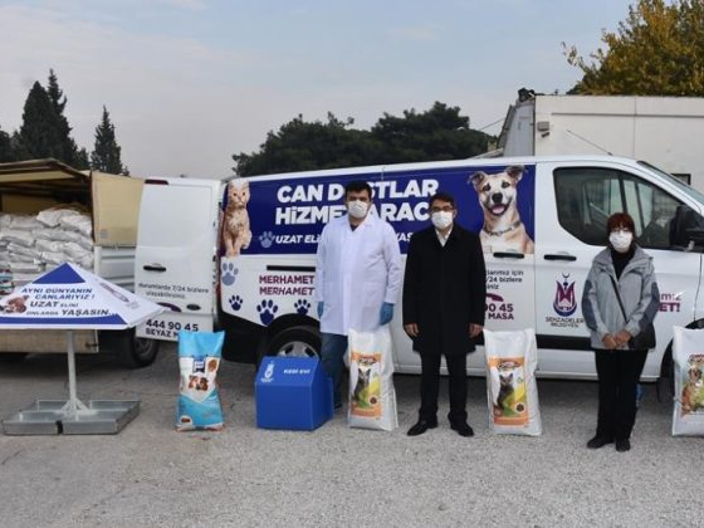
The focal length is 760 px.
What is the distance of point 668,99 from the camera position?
1711cm

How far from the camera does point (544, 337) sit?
5.95 metres

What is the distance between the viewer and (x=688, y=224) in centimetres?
550

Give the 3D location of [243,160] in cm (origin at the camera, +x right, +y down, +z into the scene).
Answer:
(-1014, -972, 7249)

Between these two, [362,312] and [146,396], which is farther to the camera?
[146,396]

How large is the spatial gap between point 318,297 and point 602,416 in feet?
7.86

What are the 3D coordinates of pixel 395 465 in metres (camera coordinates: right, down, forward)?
(0.29, 1.33, 5.04)

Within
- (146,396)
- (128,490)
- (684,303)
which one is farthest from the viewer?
(146,396)

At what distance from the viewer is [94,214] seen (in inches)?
315

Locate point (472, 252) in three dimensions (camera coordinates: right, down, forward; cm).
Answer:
(89, -9, 563)

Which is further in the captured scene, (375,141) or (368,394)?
(375,141)

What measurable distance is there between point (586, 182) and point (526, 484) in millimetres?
2509

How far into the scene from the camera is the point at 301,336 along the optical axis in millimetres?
6670

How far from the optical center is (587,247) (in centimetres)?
582

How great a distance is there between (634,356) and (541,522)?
165 cm

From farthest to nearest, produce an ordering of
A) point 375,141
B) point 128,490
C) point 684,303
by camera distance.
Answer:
point 375,141 → point 684,303 → point 128,490

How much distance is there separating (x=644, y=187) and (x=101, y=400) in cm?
486

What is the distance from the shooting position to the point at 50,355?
9805mm

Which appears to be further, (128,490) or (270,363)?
(270,363)

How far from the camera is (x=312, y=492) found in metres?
4.62

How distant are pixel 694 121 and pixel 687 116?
21 centimetres

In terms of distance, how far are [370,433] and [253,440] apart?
2.86 feet

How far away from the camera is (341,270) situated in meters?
6.07
